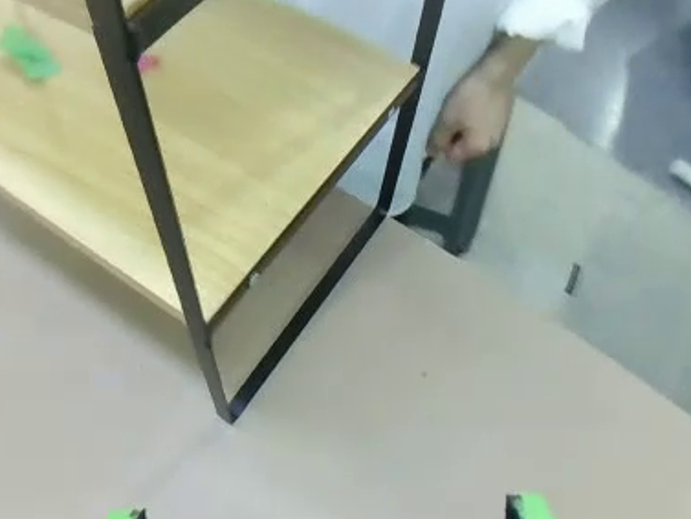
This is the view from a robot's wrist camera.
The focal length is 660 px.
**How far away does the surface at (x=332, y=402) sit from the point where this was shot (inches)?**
17.5

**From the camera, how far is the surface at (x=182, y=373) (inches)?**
17.5

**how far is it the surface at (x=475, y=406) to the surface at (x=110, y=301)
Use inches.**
10.9

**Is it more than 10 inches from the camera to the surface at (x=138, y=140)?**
no

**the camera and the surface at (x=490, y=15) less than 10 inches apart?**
no

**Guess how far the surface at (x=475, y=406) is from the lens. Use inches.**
17.8

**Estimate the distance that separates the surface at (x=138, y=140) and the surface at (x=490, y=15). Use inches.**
19.0

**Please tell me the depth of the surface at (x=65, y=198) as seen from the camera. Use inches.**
12.4

